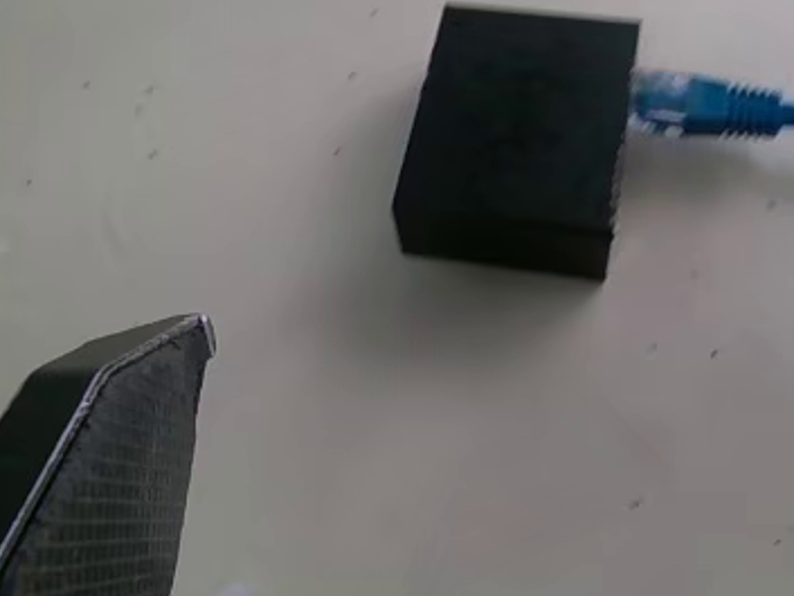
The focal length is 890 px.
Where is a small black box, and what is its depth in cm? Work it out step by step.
Position in the image: (516, 140)
Edges: (497, 265), (530, 15)
Apparent span = √((530 - 497)² + (265 - 15)²) = 252 px
Physical span ≈ 5.1 cm
Depth = focal length × physical span / apparent span = 890 × 5.1 / 252 = 18.0 cm
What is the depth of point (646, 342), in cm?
16.1
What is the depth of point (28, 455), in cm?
6.6
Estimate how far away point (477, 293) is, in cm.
17.1
